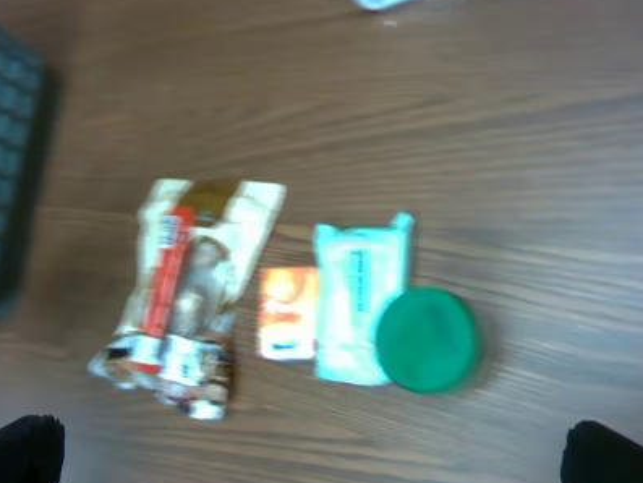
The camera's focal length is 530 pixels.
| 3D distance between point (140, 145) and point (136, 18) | 7.0 inches |
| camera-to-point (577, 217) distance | 14.7 inches |
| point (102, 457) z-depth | 20.7 inches |
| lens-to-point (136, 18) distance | 25.8 inches |
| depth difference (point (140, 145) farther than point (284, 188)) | 4.1 inches |
